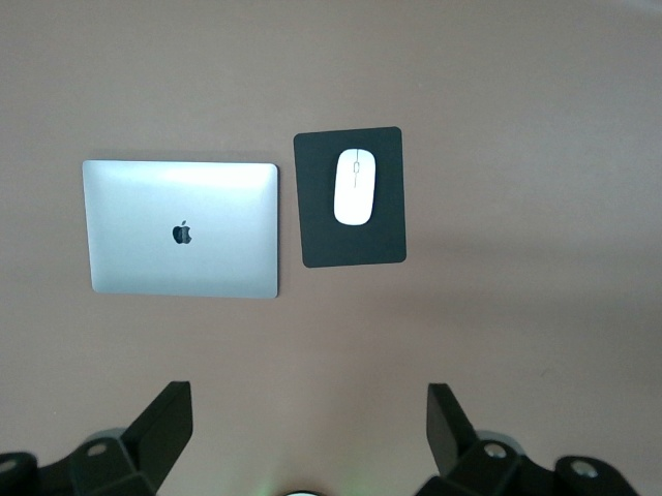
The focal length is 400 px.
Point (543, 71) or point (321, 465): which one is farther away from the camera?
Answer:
It would be point (321, 465).
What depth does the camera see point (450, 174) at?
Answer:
Looks like 61.3 centimetres.
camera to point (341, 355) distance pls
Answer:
I'd say 66.6 centimetres.
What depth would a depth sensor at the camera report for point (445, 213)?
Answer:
Somewhere near 62.3 centimetres.
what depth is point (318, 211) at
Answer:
62.5 centimetres.
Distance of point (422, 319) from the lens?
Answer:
The camera is 65.3 centimetres from point (422, 319).
